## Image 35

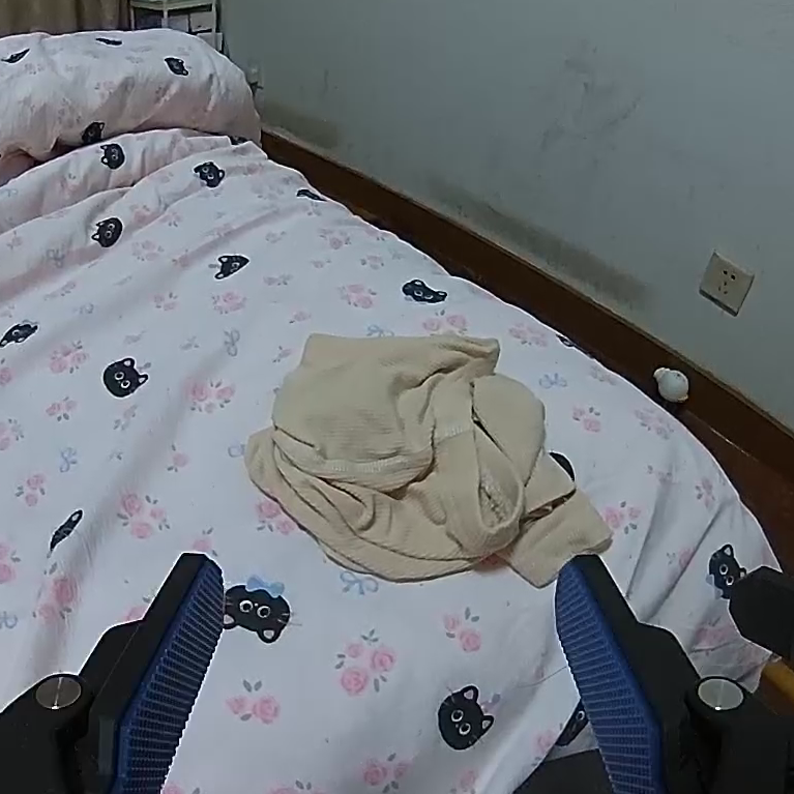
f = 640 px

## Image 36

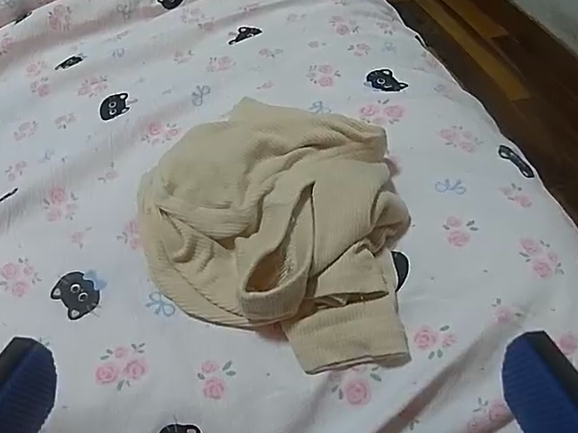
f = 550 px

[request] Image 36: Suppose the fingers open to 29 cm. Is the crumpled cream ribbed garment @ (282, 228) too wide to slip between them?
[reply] no
